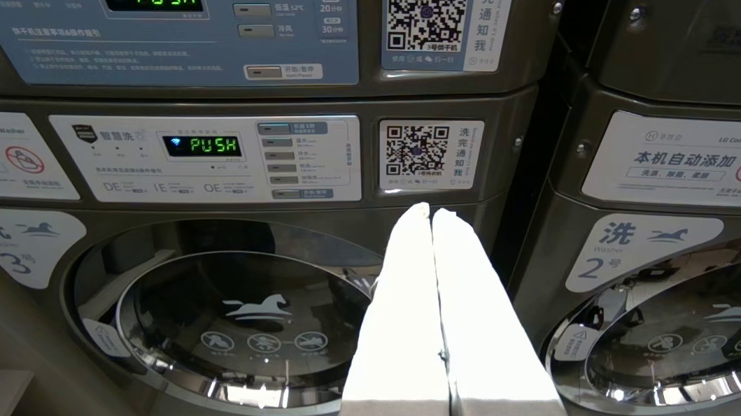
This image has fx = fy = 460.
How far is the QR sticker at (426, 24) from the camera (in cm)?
37.2
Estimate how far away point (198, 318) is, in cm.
70.0
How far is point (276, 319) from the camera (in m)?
0.703
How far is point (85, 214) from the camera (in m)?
0.512
